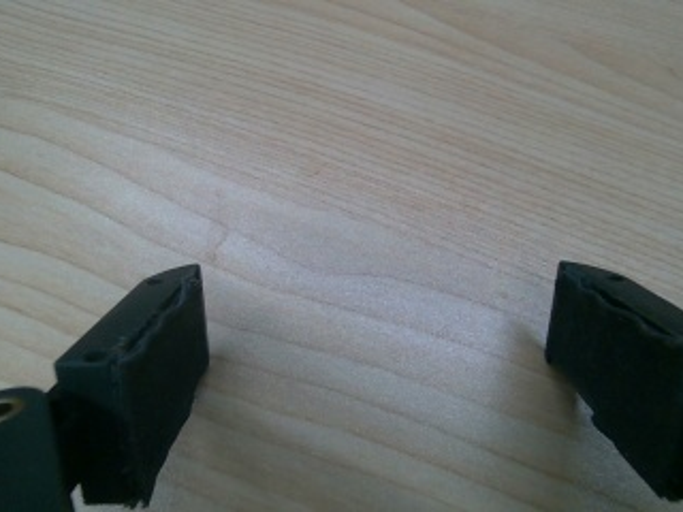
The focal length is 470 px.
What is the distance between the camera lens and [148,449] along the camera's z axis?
0.065 metres

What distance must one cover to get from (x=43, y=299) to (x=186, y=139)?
58 mm

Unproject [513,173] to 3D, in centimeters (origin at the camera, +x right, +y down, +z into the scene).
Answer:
(4.8, -2.3, 13.1)

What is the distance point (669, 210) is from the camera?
0.412 feet

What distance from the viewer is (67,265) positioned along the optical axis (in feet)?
0.376

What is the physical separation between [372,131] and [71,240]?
0.088 meters

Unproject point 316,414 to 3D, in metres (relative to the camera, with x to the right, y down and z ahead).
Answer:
(-0.005, 0.034, 0.098)

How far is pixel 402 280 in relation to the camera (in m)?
0.114

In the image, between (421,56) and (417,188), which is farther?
(421,56)

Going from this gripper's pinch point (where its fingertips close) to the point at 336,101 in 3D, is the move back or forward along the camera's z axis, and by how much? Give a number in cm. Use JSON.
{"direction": "forward", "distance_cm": 3.1}

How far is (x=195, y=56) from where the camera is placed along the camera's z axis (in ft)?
0.504

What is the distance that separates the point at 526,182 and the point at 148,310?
104mm

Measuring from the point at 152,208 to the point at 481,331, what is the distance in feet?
0.295

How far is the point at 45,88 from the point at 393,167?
0.113 meters

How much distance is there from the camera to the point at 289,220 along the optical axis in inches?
4.81

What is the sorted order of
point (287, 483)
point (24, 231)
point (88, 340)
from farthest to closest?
1. point (24, 231)
2. point (287, 483)
3. point (88, 340)

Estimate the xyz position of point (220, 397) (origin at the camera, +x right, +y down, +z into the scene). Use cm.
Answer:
(-2.6, 3.1, 10.0)

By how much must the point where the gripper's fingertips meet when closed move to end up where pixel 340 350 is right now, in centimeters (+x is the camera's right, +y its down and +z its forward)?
(-0.8, 1.5, -0.7)

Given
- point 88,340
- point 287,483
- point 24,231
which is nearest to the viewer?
point 88,340

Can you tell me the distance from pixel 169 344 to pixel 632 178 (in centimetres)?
12.9

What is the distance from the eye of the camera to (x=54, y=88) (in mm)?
145

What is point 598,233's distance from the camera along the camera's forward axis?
0.121 meters

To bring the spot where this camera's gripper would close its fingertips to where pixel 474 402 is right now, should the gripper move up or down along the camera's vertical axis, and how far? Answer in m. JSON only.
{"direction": "down", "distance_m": 0.025}

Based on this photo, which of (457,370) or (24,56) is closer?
(457,370)

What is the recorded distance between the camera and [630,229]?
0.122m

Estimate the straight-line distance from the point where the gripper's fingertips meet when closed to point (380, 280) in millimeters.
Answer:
3

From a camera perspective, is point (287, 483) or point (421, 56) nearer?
point (287, 483)
